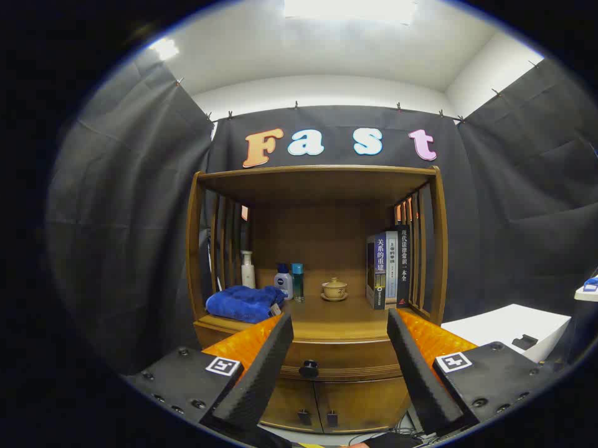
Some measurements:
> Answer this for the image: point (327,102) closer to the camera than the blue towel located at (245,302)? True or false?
false
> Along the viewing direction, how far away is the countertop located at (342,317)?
46.8 cm
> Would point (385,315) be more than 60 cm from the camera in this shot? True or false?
false
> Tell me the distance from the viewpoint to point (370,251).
60.3 cm
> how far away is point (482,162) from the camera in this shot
94.6 cm
